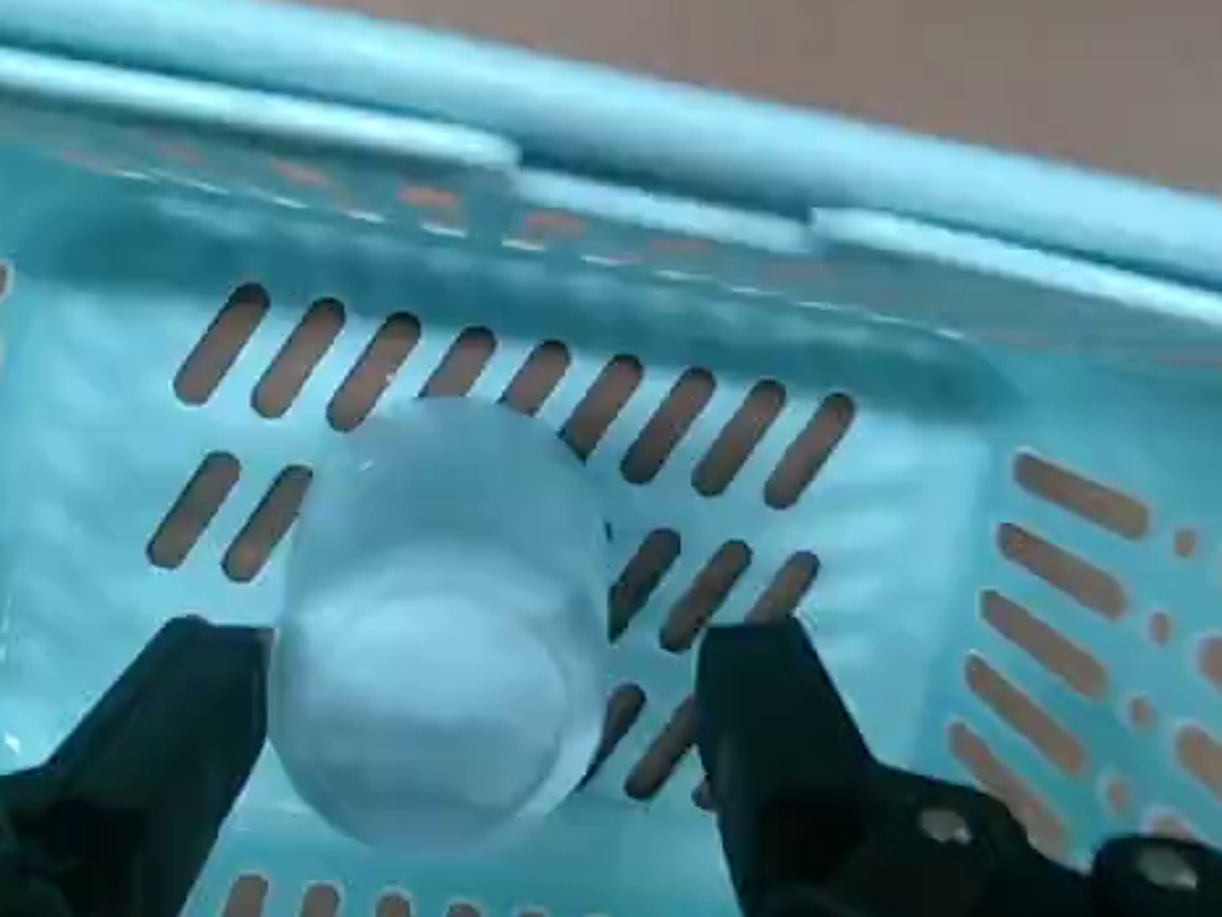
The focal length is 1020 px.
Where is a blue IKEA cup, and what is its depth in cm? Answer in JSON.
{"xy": [434, 637], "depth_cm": 15.7}
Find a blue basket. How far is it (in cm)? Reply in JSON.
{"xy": [495, 116], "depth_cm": 9.5}
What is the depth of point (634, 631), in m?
0.260
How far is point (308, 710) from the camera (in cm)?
15.7
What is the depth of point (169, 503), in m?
0.246
